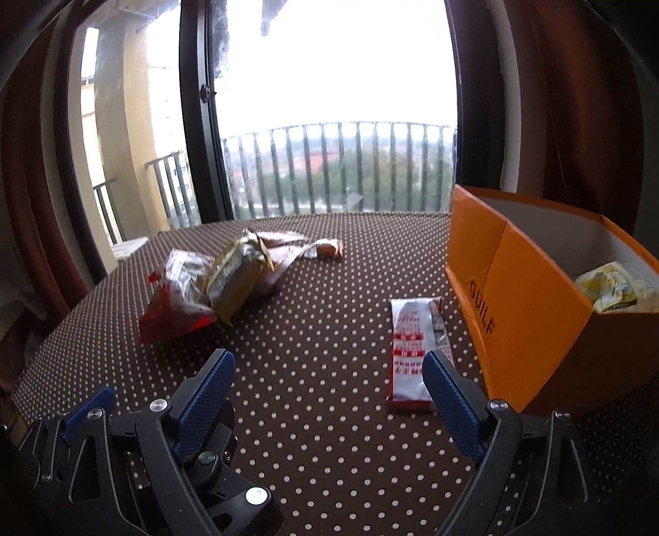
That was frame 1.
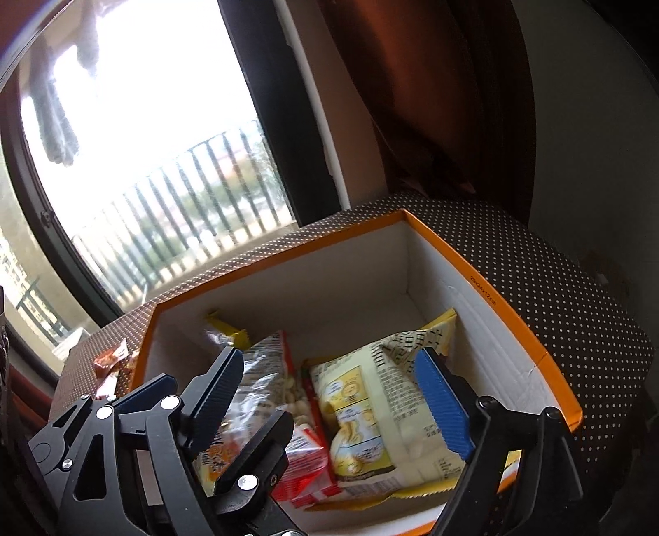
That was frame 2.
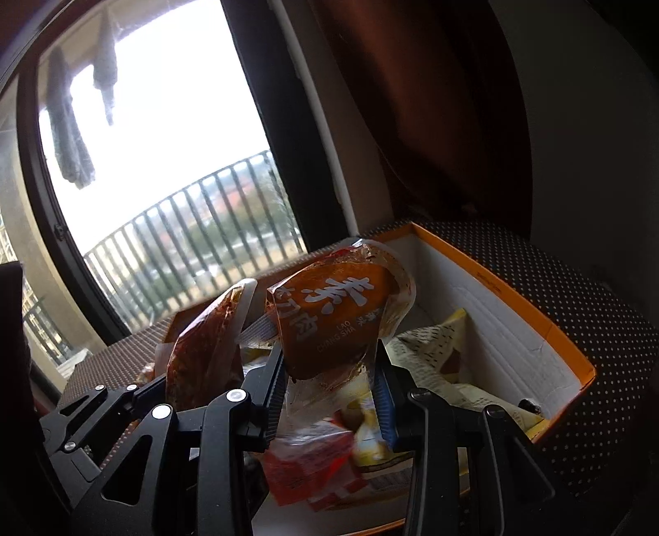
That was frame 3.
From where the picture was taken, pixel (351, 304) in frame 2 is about 11.6 inches away.
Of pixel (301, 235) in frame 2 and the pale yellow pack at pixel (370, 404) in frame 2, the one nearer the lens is the pale yellow pack at pixel (370, 404) in frame 2.
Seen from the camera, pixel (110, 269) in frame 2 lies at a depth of 23.5 inches.
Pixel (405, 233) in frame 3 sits 10.7 inches from the camera.
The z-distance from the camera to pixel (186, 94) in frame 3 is 16.8 inches.
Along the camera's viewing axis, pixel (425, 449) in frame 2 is 4.4 inches out.
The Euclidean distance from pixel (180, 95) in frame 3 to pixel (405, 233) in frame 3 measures 25.3 inches.
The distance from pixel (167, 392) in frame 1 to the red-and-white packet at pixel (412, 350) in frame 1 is 8.6 inches.
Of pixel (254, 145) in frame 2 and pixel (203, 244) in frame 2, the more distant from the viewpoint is pixel (203, 244) in frame 2.
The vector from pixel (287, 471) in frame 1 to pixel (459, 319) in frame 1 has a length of 8.3 inches.
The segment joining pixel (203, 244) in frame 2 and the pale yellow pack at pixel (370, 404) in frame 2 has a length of 27.3 inches.
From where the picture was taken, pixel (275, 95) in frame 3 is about 18.0 inches away.
